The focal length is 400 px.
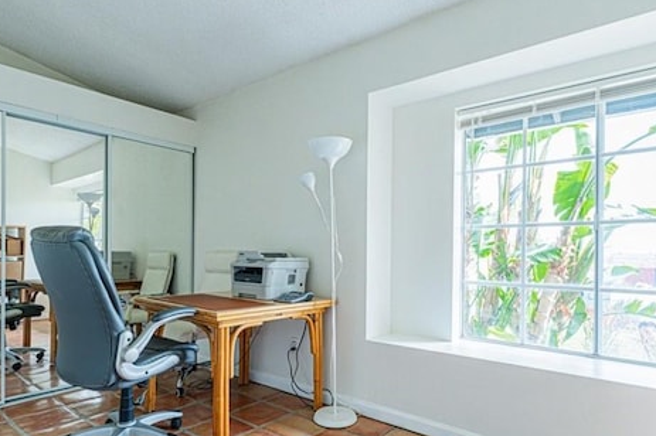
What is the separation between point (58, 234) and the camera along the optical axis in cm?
173

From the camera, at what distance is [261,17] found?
2661mm

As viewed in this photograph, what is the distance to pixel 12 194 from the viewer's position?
2796 millimetres

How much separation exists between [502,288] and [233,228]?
2223 mm

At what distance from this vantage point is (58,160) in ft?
10.2

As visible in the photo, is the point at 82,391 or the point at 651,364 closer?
the point at 651,364

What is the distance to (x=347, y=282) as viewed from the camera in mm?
2740

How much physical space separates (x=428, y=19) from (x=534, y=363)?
6.72ft

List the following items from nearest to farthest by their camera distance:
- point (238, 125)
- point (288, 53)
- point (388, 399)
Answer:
point (388, 399) → point (288, 53) → point (238, 125)

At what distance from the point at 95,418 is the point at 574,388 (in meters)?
2.76

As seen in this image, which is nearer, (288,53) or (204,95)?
(288,53)

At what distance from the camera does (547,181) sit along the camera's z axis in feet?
7.84

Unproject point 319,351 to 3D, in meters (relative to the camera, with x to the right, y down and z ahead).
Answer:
(-0.06, 0.91, 2.61)

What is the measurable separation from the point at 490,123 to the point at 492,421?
5.83 feet

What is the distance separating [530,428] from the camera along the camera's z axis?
1958 mm

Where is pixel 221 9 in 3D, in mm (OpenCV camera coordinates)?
(-686, -1328, 2651)

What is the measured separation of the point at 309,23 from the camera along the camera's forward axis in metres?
2.64

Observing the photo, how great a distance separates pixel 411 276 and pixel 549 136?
1191mm

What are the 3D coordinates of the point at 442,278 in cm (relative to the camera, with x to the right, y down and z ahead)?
(76, 41, 261)

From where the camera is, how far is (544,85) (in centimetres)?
234

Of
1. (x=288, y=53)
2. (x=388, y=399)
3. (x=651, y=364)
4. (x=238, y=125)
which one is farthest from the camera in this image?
(x=238, y=125)

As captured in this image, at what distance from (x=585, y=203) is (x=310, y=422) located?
2.08 meters

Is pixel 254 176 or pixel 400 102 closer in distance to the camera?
pixel 400 102
